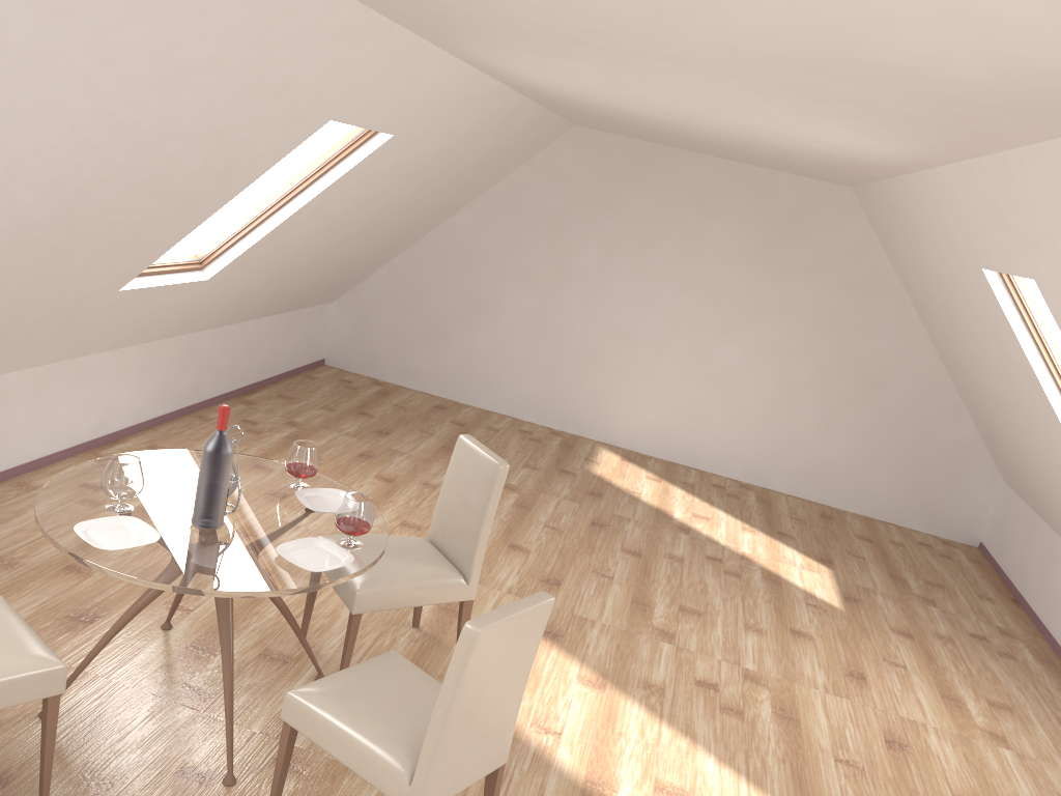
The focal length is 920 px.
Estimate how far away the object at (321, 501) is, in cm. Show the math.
Edge pixels: (295, 492), (347, 493)
Real span ≈ 19.9 cm
Span in pixels = √((347 − 295)² + (493 − 492)²) = 52 px
Depth = focal length × real span ÷ span in pixels = 920 × 19.9 ÷ 52 = 352.1 cm
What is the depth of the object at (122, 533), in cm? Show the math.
Edge pixels: (81, 538), (153, 527)
Real span ≈ 23.5 cm
Span in pixels = √((153 − 81)² + (538 − 527)²) = 73 px
Depth = focal length × real span ÷ span in pixels = 920 × 23.5 ÷ 73 = 296.2 cm
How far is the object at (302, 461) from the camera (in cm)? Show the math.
Edge pixels: (301, 439), (301, 488)
Real span ≈ 19.3 cm
Span in pixels = 488 − 439 = 49 px
Depth = focal length × real span ÷ span in pixels = 920 × 19.3 ÷ 49 = 362.4 cm
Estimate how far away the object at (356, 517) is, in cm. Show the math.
Edge pixels: (353, 491), (353, 549)
Real span ≈ 20.4 cm
Span in pixels = 549 − 491 = 58 px
Depth = focal length × real span ÷ span in pixels = 920 × 20.4 ÷ 58 = 323.6 cm
